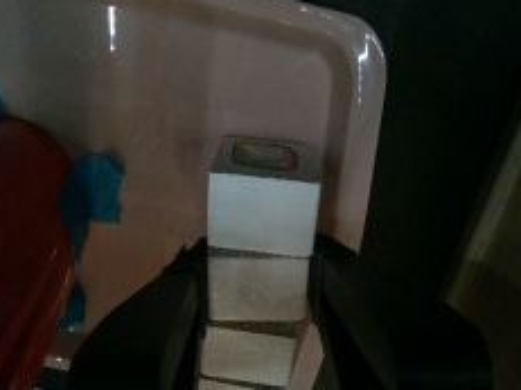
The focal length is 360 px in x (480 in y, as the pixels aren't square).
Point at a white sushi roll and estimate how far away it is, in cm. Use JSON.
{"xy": [265, 204], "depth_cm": 11.9}
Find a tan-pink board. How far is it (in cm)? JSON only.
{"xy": [197, 34], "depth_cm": 13.7}
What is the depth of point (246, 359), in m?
0.138
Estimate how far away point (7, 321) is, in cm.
9.9
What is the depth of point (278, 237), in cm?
12.2
